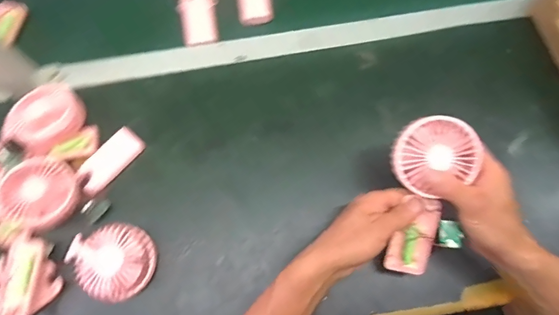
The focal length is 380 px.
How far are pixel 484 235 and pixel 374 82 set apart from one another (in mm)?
265

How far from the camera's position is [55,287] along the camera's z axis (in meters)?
0.467

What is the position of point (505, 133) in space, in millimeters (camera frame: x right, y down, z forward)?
(325, -34, 551)

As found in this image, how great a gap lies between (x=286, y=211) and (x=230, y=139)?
0.428ft

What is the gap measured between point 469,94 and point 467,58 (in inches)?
2.26

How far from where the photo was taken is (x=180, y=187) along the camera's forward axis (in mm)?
524

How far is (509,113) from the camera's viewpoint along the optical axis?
1.830 ft

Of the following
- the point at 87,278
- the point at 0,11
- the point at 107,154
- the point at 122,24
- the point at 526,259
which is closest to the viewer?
the point at 526,259

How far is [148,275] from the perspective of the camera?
468 mm

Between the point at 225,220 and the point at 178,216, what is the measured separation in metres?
0.064

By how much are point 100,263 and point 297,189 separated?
0.264m

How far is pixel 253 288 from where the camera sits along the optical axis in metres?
0.479

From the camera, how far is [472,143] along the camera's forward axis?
408mm

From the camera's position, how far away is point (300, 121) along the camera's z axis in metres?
0.549

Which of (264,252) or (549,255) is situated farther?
(264,252)

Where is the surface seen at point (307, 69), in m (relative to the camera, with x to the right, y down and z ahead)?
(0.040, -0.127, 0.554)

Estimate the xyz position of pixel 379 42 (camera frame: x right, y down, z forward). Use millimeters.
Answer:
(151, -173, 579)

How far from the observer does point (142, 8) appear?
0.802m

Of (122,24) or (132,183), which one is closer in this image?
(132,183)

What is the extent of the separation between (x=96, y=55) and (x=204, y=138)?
1.307 ft

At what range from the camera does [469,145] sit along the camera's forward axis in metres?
0.409

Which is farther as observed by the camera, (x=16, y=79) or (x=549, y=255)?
(x=16, y=79)

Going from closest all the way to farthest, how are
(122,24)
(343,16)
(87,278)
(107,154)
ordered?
1. (87,278)
2. (107,154)
3. (122,24)
4. (343,16)
